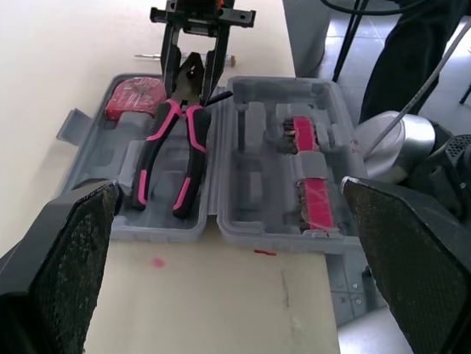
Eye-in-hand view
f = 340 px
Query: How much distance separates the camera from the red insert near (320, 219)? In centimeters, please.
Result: 23.0 centimetres
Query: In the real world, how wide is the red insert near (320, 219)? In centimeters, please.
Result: 1.7 centimetres
